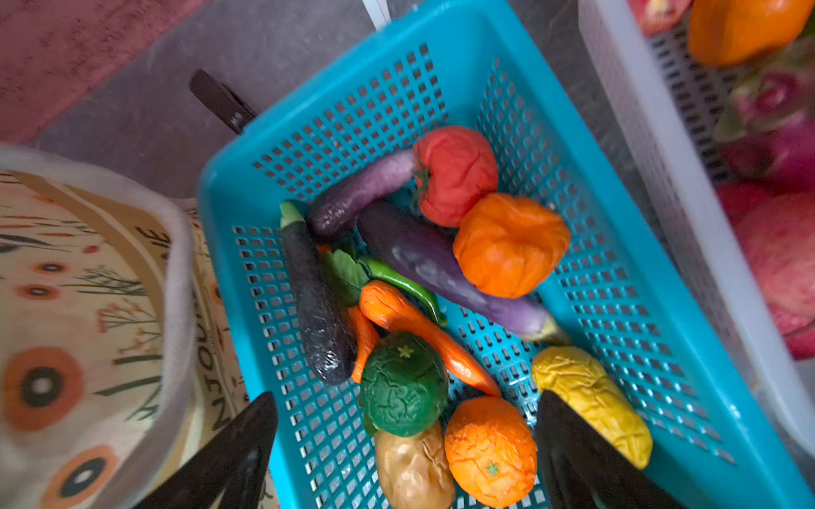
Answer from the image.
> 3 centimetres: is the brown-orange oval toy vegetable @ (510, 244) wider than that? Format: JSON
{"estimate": true}
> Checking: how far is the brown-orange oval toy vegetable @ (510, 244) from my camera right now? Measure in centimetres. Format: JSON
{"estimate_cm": 17.9}
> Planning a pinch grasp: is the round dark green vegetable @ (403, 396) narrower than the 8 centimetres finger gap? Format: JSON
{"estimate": true}
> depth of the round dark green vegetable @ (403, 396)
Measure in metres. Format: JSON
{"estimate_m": 0.192}
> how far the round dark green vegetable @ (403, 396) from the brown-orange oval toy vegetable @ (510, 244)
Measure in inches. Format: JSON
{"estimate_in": 4.6}
